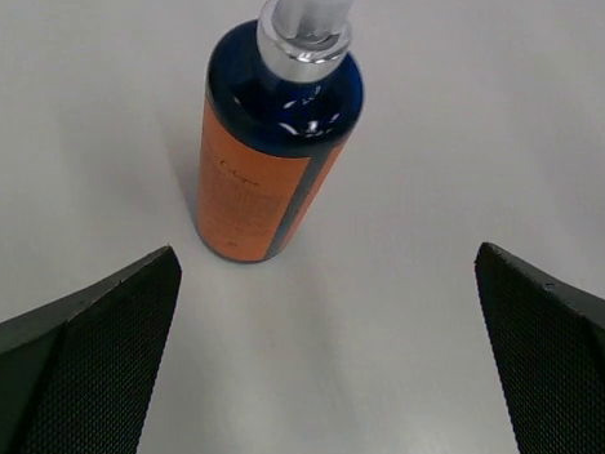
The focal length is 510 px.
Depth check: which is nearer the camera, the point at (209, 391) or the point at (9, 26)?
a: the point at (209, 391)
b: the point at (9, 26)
a
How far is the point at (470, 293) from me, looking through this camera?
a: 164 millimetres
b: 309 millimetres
b
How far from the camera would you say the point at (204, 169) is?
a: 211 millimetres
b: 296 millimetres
a
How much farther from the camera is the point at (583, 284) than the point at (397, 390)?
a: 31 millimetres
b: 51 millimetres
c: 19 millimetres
b
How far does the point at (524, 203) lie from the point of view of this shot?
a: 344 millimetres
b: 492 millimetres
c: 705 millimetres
a
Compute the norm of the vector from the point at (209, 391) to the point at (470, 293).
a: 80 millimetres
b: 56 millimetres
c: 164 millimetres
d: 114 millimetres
c
